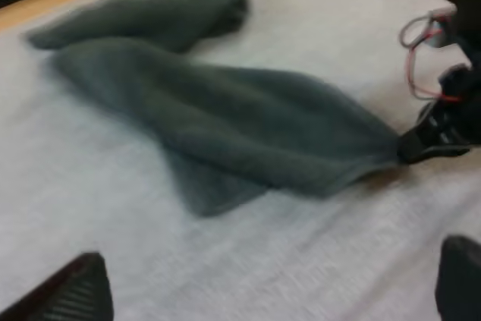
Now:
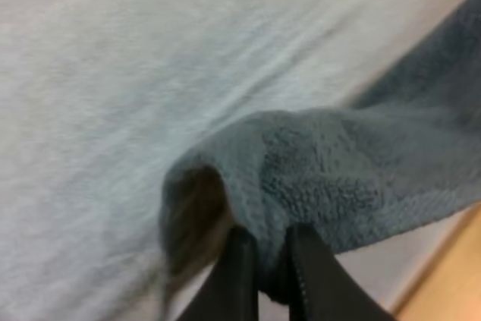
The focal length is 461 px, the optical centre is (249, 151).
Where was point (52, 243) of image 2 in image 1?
out of view
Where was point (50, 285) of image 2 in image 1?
out of view
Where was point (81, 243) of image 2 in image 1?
out of view
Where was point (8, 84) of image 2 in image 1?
[118, 176]
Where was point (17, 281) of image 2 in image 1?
out of view
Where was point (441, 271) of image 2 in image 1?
out of view
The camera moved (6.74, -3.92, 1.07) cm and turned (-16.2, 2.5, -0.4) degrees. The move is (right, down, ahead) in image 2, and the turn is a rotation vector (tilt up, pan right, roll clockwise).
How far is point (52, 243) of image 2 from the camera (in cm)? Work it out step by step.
Same point in image 1: out of view, so can't triangulate
Estimated depth ≈ 36.4 cm
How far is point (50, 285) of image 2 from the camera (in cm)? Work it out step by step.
Same point in image 1: out of view, so can't triangulate
Estimated depth ≈ 35.5 cm
